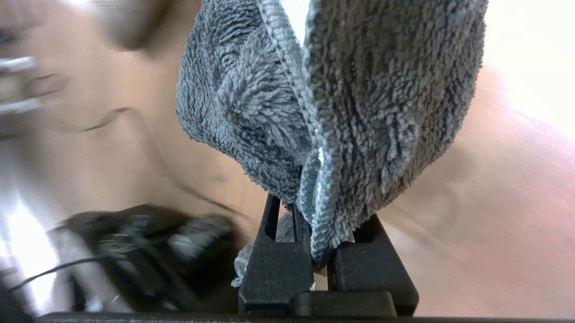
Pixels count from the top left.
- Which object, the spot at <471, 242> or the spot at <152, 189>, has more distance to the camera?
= spot at <152, 189>
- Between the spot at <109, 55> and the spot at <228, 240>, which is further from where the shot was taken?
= spot at <109, 55>
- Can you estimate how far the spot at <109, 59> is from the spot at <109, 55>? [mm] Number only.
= 10
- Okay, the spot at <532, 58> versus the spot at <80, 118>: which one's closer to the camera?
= spot at <532, 58>
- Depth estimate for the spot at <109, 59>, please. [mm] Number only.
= 681
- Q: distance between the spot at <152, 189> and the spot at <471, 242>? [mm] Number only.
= 695
